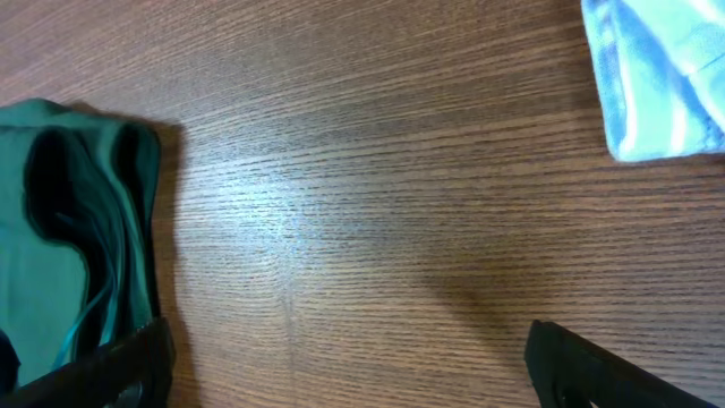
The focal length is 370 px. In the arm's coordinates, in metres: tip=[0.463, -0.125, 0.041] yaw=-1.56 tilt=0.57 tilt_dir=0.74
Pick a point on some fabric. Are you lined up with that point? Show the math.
Fabric: at (655, 39)
Going straight down, the gripper lands at: (411, 291)
Offset right in the image ≈ 0.068 m
Offset up in the image ≈ 0.075 m
Image right, in the arm's axes = (cos(yaw), sin(yaw)) = (cos(-1.56), sin(-1.56)) = (0.011, -1.000)
Image up, in the arm's axes = (-sin(yaw), cos(yaw)) = (1.000, 0.011)
Move = offset right · image right + offset up · image up = 0.068 · (0.011, -1.000) + 0.075 · (1.000, 0.011) = (0.076, -0.067) m
Goal = tip + move = (0.463, -0.125) + (0.076, -0.067) = (0.539, -0.192) m
Distance to move = √(0.076² + (-0.067)²) = 0.101 m
Lined up (within 0.02 m)? 0.101 ≥ 0.02, so no
